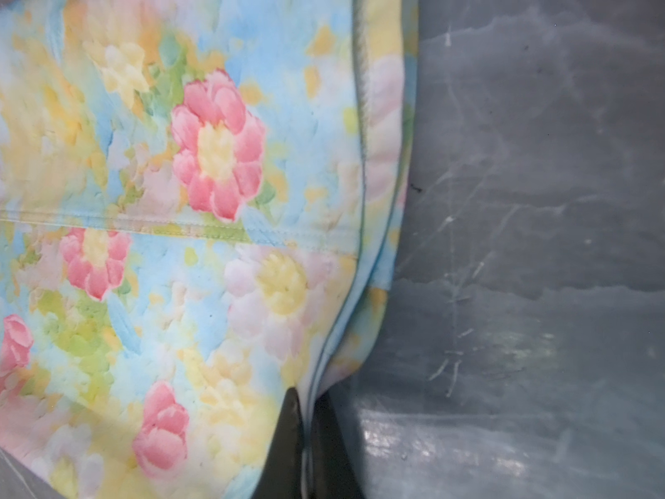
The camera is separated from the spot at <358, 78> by 9.8 cm.
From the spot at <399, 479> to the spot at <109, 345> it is 14.8 cm.
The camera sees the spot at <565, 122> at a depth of 9.1 cm.
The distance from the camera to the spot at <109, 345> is 13.6 cm.
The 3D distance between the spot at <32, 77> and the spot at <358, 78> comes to 17.8 cm.
